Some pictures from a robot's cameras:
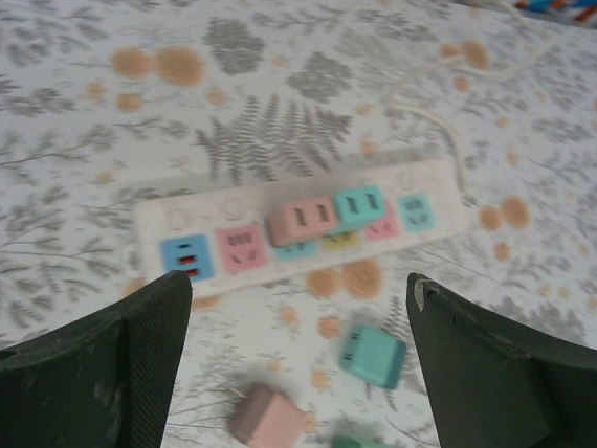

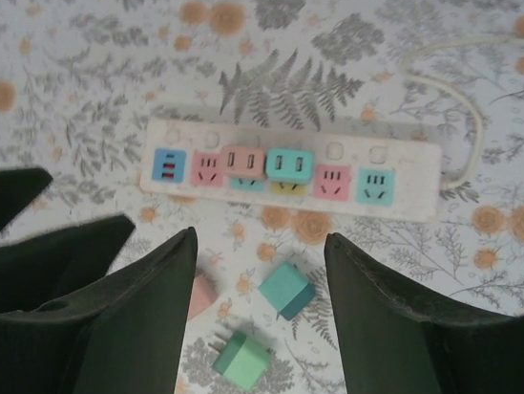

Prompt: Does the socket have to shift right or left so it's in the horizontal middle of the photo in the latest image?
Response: left

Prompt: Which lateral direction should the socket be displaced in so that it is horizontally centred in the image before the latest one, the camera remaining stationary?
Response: right

